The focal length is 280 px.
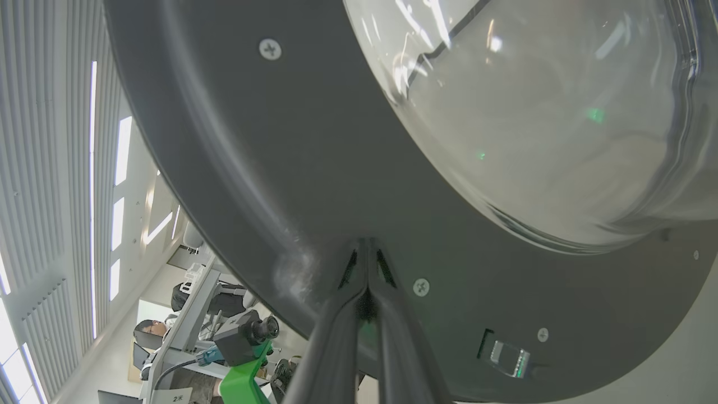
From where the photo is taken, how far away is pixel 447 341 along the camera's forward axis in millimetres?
126

